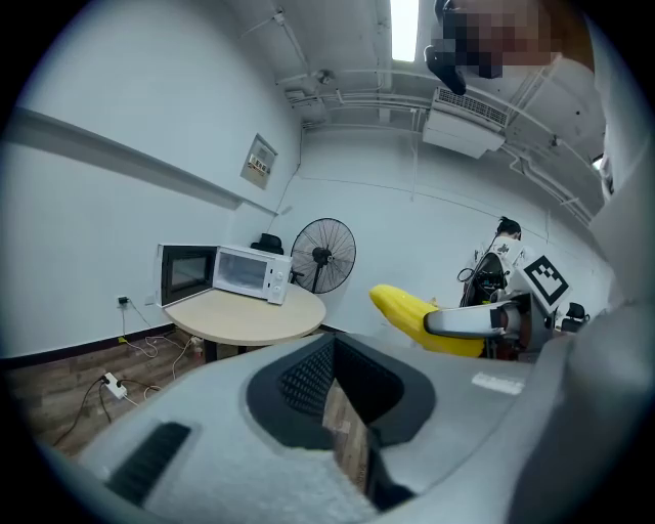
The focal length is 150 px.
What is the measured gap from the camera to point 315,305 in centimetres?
98.2

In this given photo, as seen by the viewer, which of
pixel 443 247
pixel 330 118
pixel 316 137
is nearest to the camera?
pixel 443 247

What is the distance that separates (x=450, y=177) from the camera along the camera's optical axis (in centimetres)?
167.2

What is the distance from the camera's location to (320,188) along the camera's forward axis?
2.121 meters

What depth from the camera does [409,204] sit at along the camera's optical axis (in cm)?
182.2

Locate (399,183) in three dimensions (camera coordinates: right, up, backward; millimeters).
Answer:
(916, 1020, -1853)

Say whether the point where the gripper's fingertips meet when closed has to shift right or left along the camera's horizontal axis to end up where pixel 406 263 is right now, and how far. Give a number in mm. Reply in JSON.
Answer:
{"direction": "right", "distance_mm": 938}

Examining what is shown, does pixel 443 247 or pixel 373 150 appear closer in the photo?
pixel 443 247

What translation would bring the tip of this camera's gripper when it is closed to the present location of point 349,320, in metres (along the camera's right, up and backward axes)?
(0.238, -0.771, -1.880)

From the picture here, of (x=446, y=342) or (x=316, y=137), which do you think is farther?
(x=316, y=137)

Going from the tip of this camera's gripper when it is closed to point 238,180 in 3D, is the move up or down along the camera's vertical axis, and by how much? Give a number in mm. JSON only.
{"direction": "up", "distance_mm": 888}

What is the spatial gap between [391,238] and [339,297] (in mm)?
1016

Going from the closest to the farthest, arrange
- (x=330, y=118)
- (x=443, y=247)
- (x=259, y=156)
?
(x=259, y=156), (x=443, y=247), (x=330, y=118)

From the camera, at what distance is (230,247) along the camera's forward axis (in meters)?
0.818

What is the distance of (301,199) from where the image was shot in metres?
2.191

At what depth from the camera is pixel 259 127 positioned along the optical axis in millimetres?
1341

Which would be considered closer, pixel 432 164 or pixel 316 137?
pixel 432 164

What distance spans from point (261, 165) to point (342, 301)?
6.635ft

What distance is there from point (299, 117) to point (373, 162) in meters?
1.360

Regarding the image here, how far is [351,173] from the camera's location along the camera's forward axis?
79.28 inches

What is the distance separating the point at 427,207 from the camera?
1.766 metres

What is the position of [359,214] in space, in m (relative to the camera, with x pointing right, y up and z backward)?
(0.376, 0.598, -1.976)

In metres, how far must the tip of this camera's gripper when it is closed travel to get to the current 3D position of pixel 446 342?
0.128

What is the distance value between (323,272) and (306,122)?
7.884 feet

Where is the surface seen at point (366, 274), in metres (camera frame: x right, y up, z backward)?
(0.456, -0.193, -1.937)

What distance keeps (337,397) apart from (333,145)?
309.7 centimetres

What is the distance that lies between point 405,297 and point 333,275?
5.086 feet
